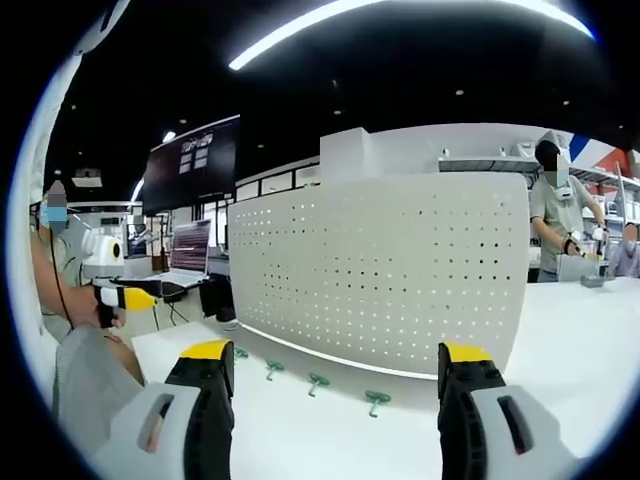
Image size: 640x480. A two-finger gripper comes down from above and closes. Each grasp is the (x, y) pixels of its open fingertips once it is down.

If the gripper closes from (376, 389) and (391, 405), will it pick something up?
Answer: No

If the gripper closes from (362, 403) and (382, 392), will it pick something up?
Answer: Yes

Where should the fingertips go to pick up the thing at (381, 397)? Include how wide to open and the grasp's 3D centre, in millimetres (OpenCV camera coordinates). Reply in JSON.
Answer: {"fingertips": [[370, 386], [385, 415]], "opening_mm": 79, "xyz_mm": [76, 256, 276]}

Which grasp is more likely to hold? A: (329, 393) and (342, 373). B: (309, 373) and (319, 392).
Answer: B

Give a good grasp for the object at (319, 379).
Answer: [[316, 372], [319, 393]]

